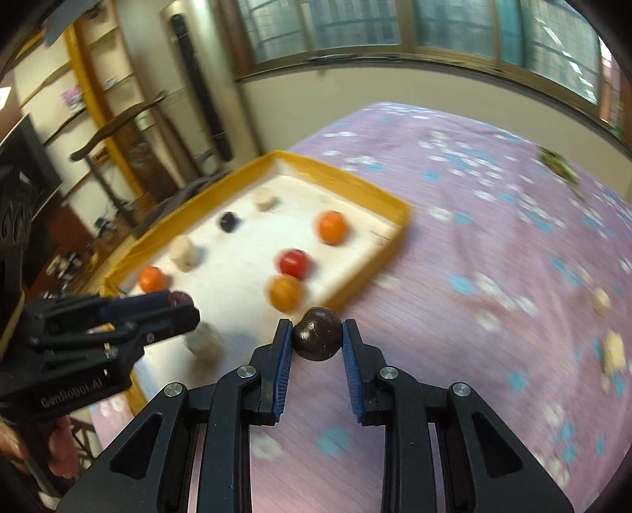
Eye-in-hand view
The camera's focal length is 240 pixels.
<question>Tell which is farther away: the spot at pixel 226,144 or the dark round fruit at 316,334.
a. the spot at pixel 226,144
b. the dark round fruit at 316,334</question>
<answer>a.</answer>
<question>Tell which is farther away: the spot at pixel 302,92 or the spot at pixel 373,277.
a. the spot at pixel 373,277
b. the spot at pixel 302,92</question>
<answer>b.</answer>
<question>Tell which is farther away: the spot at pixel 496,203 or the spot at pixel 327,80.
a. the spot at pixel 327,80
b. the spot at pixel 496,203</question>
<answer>a.</answer>
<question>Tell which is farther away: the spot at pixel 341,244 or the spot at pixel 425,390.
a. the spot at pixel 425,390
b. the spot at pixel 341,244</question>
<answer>b.</answer>
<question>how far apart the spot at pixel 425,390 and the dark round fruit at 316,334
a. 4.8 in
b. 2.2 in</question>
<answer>b.</answer>
